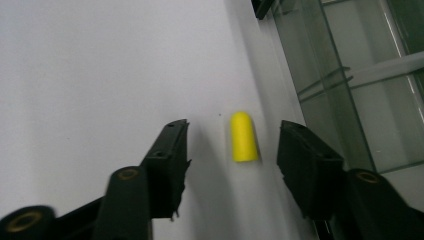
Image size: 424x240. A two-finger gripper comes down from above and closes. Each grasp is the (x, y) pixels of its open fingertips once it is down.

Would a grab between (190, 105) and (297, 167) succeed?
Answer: No

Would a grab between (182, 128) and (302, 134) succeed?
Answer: No

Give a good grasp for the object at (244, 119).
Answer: [[230, 98], [252, 176]]

